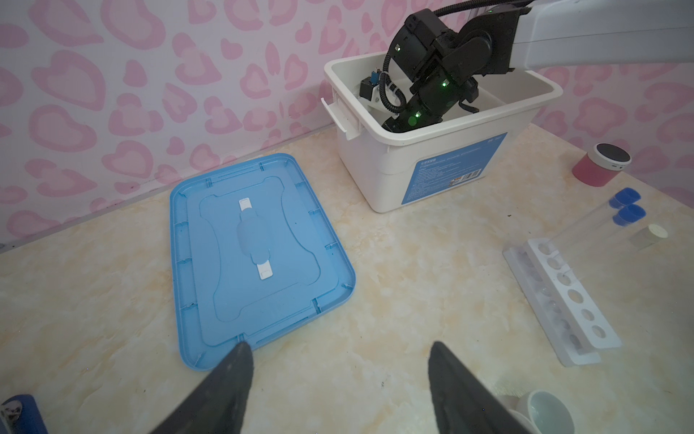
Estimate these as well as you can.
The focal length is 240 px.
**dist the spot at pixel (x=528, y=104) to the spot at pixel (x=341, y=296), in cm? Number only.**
37.3

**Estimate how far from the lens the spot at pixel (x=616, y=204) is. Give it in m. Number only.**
0.258

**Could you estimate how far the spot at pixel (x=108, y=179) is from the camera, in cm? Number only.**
44.9

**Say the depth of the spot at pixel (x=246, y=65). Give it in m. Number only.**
0.459

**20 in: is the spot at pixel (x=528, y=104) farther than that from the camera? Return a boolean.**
false

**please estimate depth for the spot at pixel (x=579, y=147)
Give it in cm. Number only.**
61.9

